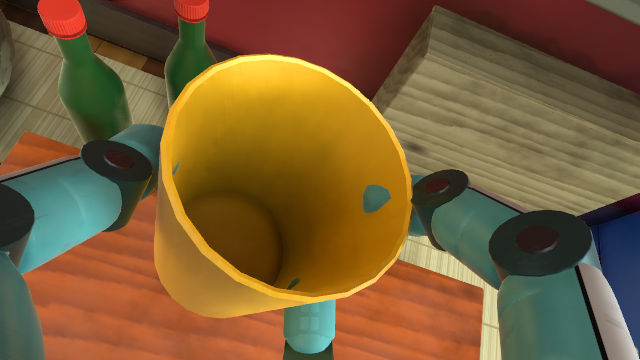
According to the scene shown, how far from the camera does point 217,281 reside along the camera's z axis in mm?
92

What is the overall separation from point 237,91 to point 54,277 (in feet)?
1.10

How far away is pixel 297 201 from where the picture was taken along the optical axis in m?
0.17

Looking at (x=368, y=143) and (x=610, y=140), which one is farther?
(x=610, y=140)

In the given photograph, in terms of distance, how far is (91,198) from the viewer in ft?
0.28

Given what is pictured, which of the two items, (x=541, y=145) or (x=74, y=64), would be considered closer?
(x=74, y=64)

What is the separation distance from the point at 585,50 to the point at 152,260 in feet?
1.70

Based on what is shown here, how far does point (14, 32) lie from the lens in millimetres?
594

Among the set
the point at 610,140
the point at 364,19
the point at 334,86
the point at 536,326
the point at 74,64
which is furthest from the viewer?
the point at 364,19

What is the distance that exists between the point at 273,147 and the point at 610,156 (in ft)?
1.43

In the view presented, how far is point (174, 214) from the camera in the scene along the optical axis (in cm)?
8.3

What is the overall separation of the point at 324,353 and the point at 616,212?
755 millimetres

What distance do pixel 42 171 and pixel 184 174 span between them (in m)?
0.06

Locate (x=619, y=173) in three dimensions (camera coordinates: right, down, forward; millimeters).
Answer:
(339, -7, 455)

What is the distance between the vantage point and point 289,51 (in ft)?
1.89

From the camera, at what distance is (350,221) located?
0.445ft

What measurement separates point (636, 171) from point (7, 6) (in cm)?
88.2

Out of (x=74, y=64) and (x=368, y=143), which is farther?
(x=74, y=64)

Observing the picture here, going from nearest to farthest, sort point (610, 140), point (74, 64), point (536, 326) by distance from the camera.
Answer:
point (536, 326)
point (74, 64)
point (610, 140)

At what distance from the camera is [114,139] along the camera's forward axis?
0.11 meters

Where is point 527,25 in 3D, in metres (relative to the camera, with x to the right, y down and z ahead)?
(0.231, -0.172, 0.447)

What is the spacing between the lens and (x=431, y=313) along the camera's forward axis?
0.43 metres

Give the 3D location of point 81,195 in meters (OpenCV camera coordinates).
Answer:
(-0.050, 0.003, 0.084)
